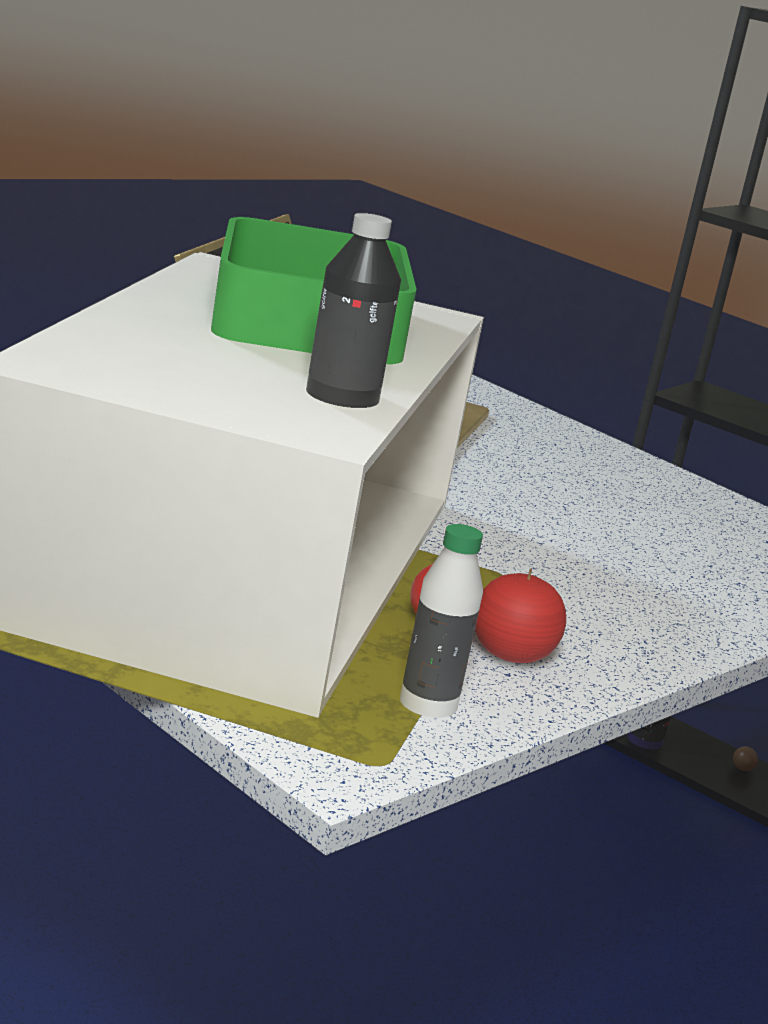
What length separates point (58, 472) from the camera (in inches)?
48.06

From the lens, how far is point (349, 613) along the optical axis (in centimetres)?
139.9

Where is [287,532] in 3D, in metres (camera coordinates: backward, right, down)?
(-1.192, -0.073, 0.016)

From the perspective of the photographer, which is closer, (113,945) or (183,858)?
(113,945)

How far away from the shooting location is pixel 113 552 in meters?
1.233

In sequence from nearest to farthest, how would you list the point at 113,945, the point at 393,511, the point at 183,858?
1. the point at 393,511
2. the point at 113,945
3. the point at 183,858

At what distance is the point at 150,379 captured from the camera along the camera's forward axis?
126.0 cm

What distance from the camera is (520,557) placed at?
5.317 feet

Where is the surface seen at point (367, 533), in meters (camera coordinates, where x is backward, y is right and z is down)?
(-1.578, -0.017, 0.022)

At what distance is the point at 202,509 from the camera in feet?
3.945

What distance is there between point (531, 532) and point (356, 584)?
30.0cm

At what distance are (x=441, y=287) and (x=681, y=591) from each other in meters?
4.298

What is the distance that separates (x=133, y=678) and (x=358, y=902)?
1.083 m

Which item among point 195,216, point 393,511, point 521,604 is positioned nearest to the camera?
point 521,604

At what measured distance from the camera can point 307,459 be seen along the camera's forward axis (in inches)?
46.02

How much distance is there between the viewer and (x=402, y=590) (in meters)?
1.491

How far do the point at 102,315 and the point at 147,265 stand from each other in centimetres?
404.8

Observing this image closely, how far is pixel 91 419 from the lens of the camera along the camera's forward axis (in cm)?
119.9

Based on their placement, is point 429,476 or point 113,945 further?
point 113,945

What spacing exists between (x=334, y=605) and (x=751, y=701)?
201.3 cm

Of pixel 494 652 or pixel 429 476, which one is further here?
pixel 429 476

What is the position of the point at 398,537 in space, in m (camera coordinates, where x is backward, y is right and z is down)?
(-1.582, 0.015, 0.026)

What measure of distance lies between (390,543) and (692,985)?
3.214ft
